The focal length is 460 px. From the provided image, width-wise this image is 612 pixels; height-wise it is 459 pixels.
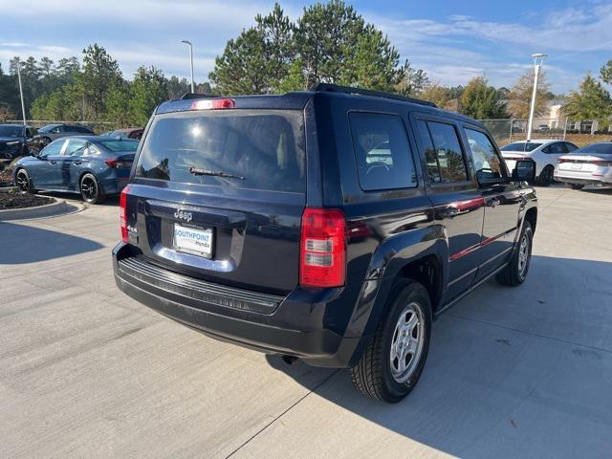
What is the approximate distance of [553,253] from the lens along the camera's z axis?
6.93 m

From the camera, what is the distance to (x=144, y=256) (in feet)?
10.6

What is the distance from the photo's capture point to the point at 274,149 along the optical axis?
2562 millimetres

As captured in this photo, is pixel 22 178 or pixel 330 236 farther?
pixel 22 178

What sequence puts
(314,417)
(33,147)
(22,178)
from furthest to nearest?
1. (33,147)
2. (22,178)
3. (314,417)

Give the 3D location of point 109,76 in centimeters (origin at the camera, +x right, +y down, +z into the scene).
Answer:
(-2006, -1567, 4700)

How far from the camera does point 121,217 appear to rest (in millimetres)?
3432

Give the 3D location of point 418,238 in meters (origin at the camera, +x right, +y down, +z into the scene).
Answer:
(0.71, 0.06, 2.92)

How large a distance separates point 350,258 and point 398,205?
0.60m

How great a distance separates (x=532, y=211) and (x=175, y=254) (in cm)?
441

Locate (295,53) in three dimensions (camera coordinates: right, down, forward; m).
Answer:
(-0.90, -14.39, 37.56)

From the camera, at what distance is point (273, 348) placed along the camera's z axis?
2.51m

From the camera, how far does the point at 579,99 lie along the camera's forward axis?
137ft

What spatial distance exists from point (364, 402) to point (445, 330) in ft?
4.67

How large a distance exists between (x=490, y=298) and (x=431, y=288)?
197cm

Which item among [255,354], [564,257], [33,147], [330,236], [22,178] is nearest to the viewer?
[330,236]

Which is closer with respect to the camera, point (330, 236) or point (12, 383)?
point (330, 236)

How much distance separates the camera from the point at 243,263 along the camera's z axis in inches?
101

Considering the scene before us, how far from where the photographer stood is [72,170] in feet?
33.9

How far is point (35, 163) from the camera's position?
11.0 metres

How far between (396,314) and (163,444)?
4.95 feet

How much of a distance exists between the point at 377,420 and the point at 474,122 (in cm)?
292
